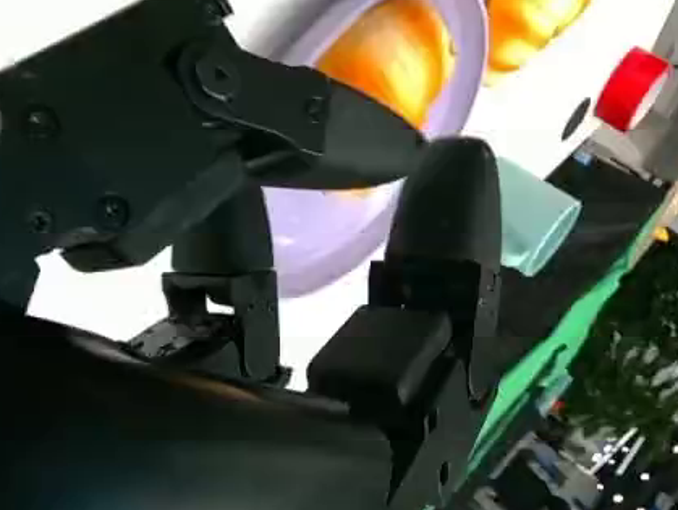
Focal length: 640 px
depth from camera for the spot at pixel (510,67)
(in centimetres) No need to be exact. 41 cm.
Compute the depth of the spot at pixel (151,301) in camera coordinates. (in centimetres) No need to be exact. 31 cm.
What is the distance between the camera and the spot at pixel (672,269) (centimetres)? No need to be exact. 384 cm.
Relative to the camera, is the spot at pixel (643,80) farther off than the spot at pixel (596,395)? No.
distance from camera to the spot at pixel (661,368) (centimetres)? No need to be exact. 403 cm.
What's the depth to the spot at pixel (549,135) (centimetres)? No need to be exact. 69 cm.
